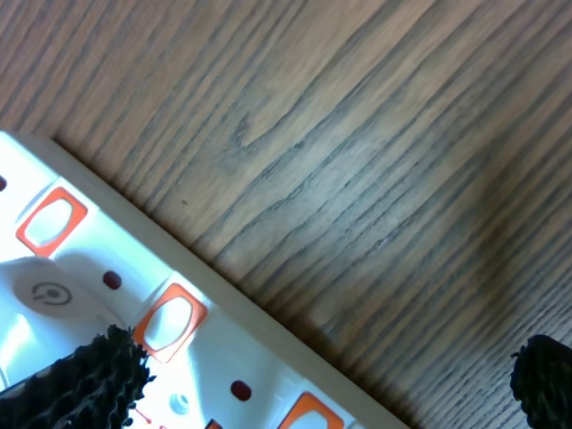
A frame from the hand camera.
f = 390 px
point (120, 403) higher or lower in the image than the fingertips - Lower.
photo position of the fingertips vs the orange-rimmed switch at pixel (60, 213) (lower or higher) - Lower.
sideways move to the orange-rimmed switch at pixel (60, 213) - Left: 9.4 cm.
